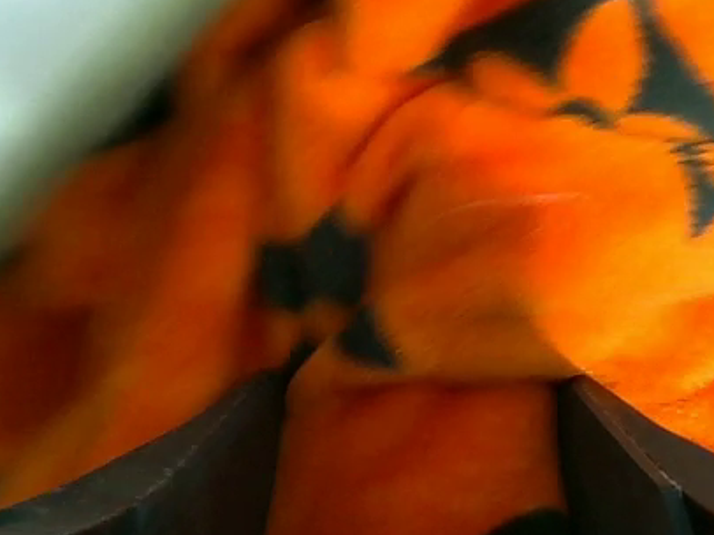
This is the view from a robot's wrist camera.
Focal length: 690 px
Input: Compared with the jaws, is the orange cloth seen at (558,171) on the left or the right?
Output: right
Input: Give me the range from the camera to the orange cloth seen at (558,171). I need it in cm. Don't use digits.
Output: twelve centimetres
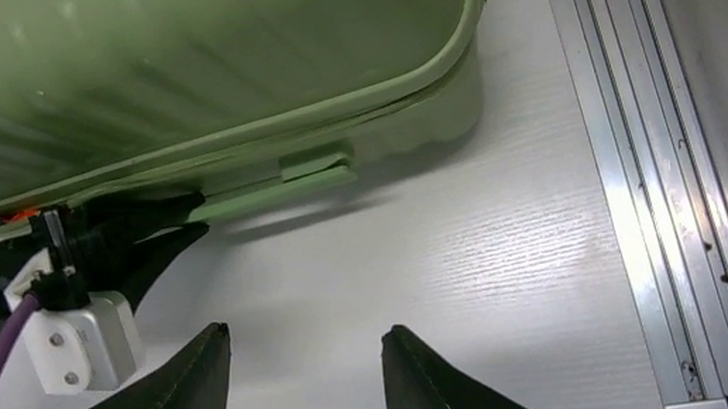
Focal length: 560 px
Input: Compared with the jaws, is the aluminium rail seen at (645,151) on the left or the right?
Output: right
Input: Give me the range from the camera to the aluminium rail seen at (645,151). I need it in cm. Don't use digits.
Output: thirty-five centimetres
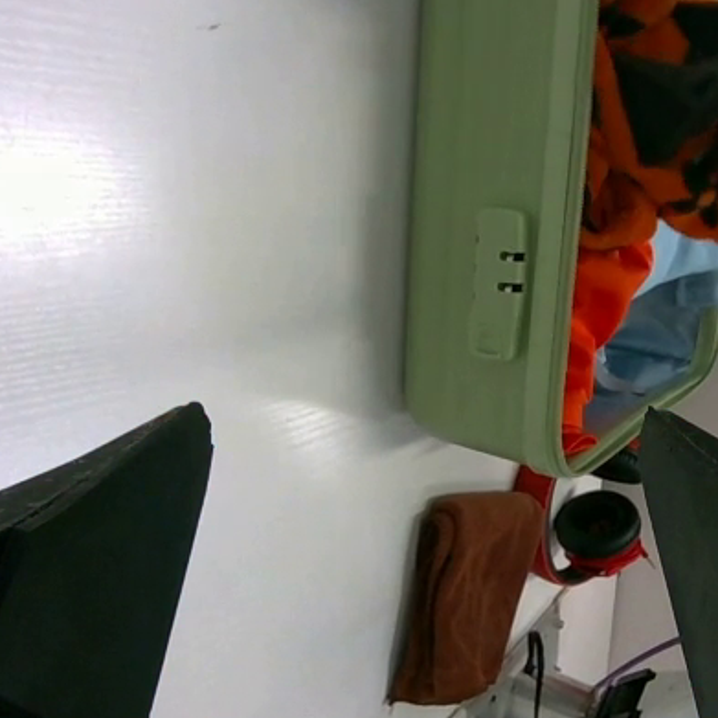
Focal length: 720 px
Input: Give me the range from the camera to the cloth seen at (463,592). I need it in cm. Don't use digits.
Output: fifty-four centimetres
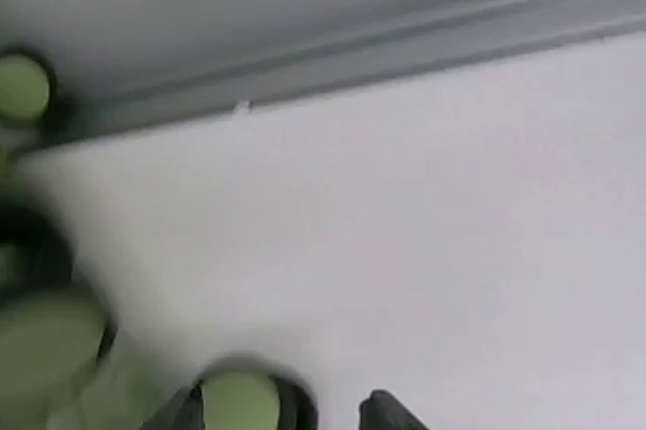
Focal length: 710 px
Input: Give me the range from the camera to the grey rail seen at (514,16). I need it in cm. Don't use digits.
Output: forty-one centimetres
